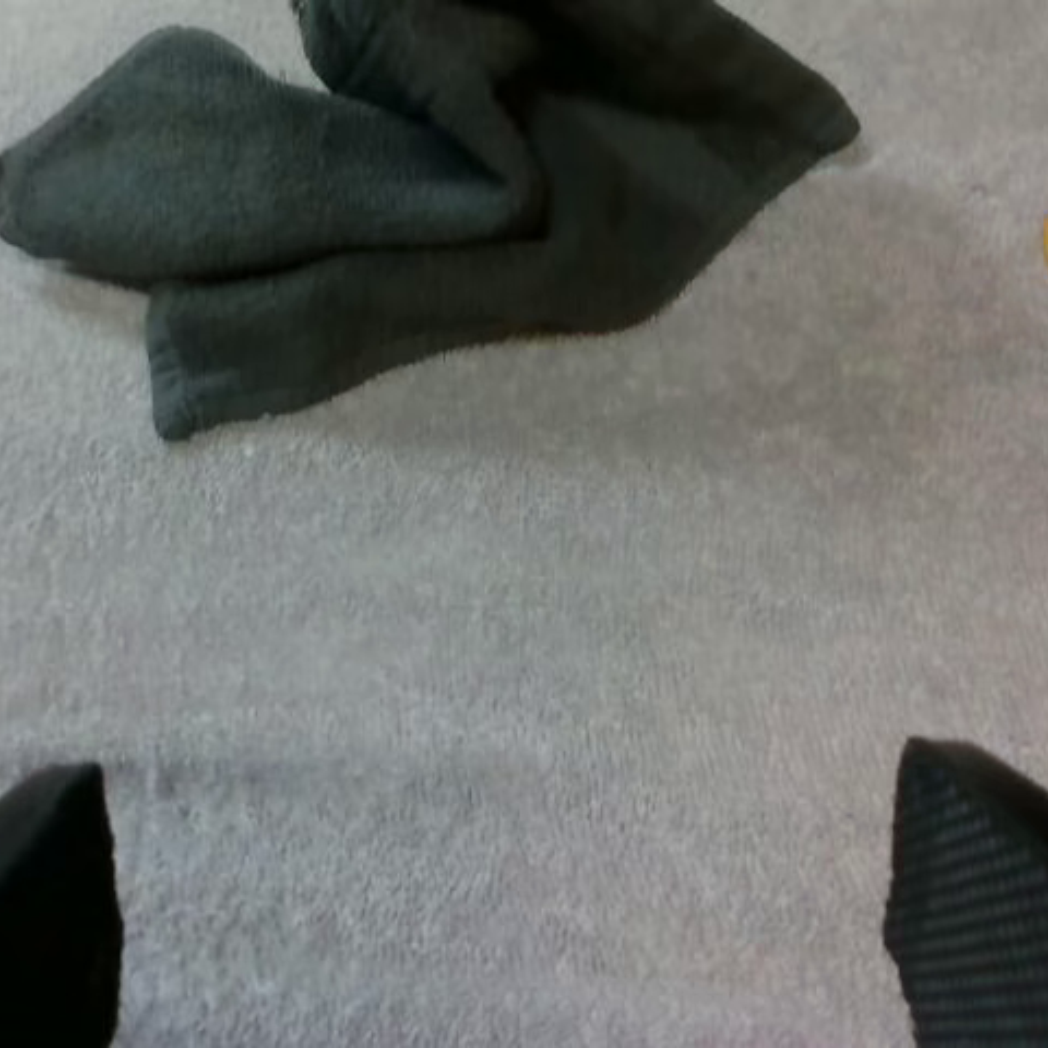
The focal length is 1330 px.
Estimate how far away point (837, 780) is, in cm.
31.3
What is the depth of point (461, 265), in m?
0.393
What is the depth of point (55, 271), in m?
0.485
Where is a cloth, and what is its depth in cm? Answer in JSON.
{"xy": [509, 169], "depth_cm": 37.9}
